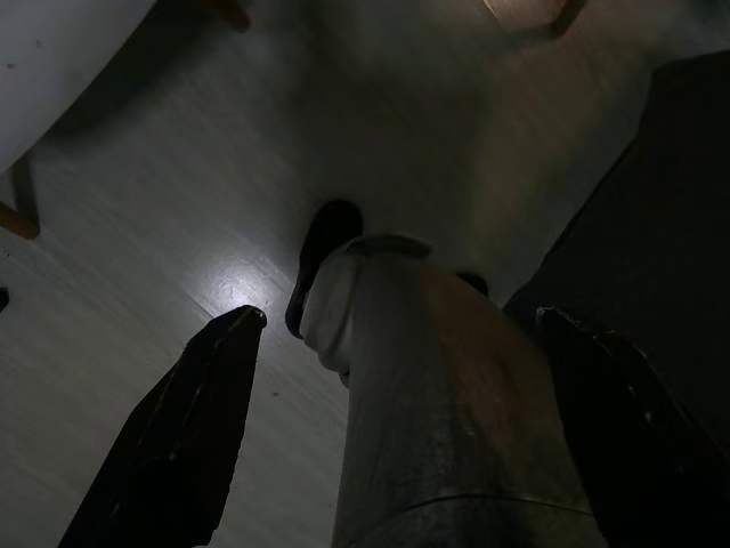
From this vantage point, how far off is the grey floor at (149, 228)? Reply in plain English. Depth: 0.582 meters.
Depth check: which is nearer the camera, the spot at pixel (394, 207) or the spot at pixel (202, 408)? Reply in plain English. The spot at pixel (202, 408) is the nearer one.
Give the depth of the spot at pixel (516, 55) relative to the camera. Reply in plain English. I'd say 0.624 meters.
